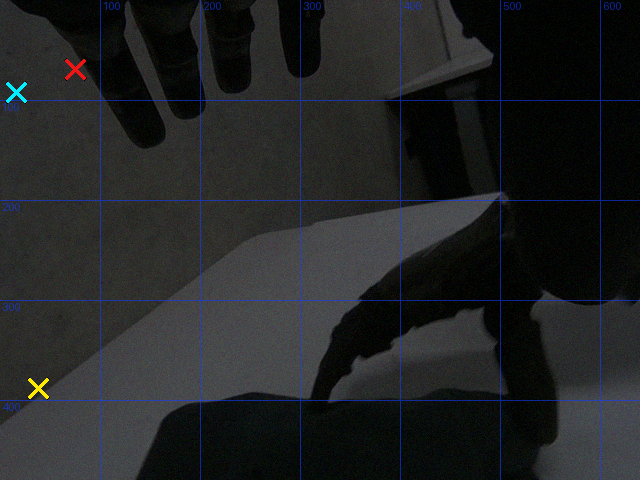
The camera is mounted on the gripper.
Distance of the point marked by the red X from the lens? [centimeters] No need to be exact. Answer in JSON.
{"answer_cm": 69}
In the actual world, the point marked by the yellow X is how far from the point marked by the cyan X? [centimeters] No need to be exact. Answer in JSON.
{"answer_cm": 42}
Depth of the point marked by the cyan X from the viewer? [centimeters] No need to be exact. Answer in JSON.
{"answer_cm": 61}
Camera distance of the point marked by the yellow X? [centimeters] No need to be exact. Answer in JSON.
{"answer_cm": 59}
